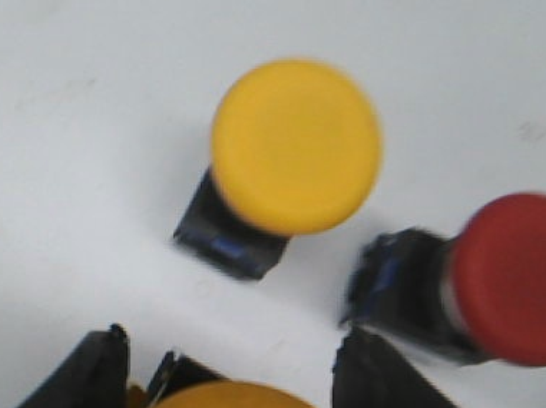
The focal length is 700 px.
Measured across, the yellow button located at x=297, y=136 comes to 37 mm.
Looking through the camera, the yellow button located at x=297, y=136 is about 151 mm away.
